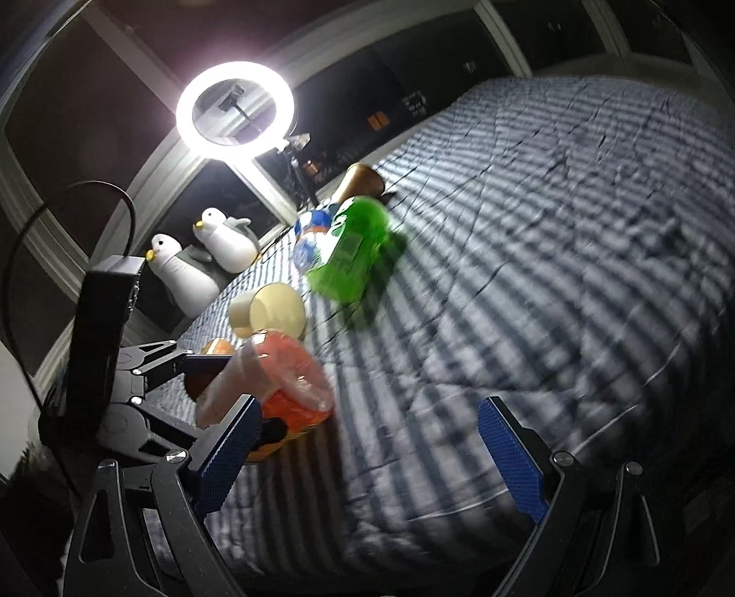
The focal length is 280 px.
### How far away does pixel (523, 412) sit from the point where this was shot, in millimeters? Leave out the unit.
135

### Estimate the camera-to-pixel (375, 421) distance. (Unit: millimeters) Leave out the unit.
191

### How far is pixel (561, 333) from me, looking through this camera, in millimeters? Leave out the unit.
145

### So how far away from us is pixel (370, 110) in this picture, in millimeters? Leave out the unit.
629

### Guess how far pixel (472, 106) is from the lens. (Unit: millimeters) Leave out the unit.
460

